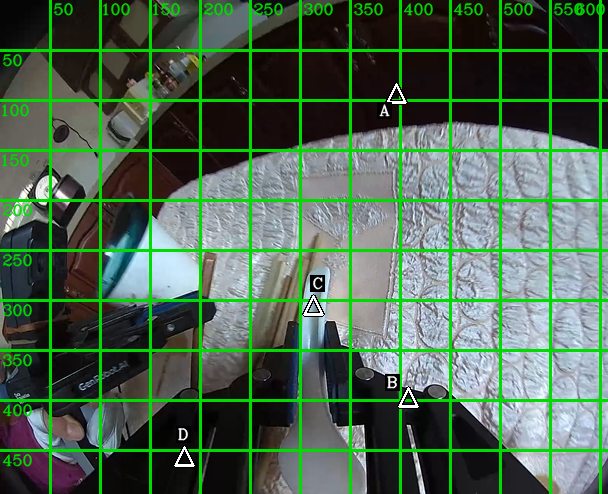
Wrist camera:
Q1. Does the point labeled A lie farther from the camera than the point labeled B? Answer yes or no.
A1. Yes

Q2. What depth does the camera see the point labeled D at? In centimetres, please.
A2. 4.3 centimeters

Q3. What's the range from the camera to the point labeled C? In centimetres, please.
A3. 12.1 centimeters

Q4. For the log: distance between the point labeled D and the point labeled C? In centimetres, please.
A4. 9.3 centimeters

